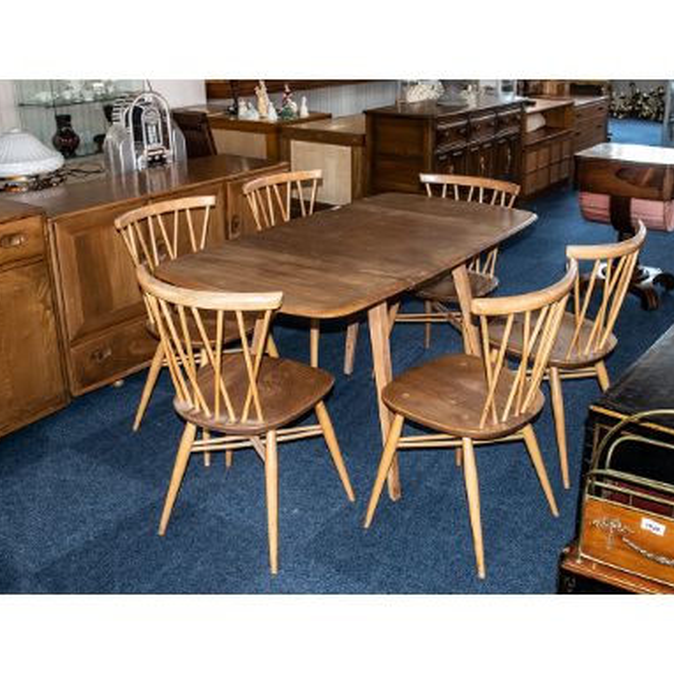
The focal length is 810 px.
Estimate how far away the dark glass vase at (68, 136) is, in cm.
392.5
